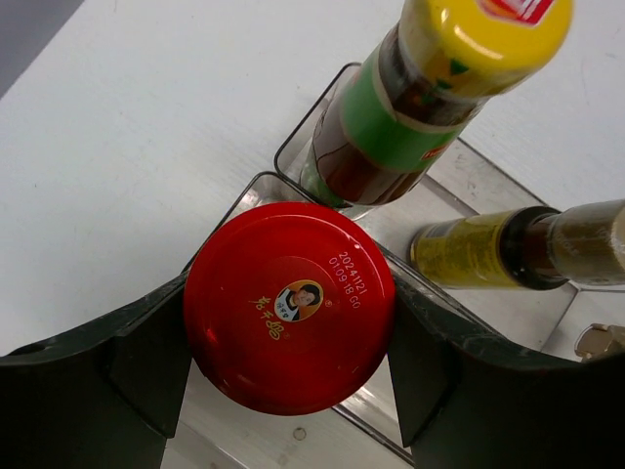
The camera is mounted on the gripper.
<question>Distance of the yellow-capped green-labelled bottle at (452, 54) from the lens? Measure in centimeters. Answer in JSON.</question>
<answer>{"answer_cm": 7.6}</answer>
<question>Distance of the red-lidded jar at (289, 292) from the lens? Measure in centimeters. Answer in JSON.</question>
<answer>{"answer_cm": 11.4}</answer>
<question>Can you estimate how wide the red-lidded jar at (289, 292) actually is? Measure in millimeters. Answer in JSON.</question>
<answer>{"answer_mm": 62}</answer>
